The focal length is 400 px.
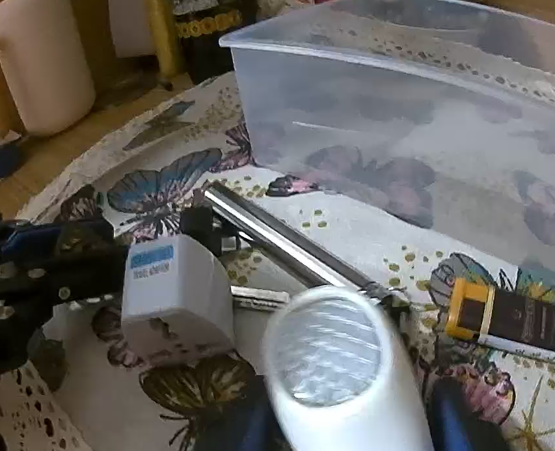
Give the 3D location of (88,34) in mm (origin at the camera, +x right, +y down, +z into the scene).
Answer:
(-212, -213, 371)

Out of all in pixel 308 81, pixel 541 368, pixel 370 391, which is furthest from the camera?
pixel 308 81

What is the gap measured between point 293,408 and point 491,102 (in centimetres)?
11.2

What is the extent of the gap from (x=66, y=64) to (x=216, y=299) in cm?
32.8

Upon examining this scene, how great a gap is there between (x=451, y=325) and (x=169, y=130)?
0.228 metres

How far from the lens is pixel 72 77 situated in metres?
0.340

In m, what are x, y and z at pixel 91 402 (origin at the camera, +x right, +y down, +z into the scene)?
(-0.073, 0.062, 0.130)

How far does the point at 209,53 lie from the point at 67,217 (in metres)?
0.194

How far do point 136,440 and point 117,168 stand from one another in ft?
0.548

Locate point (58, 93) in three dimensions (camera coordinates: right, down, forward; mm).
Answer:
(-216, -134, 337)

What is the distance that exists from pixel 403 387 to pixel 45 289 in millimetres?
122

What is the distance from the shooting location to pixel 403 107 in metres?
0.140

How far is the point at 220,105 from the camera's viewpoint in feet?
0.963

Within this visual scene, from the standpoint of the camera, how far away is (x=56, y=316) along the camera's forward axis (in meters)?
0.165

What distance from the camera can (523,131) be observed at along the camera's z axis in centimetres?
11.4

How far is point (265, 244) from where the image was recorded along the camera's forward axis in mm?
169

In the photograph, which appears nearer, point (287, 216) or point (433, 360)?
point (433, 360)

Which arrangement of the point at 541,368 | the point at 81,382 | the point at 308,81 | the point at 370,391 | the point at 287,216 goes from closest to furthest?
1. the point at 370,391
2. the point at 541,368
3. the point at 81,382
4. the point at 308,81
5. the point at 287,216

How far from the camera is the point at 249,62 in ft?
0.571

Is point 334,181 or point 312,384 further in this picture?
point 334,181

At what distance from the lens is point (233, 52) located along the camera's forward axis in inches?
6.93

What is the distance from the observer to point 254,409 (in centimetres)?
9.4

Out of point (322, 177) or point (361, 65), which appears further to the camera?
point (322, 177)
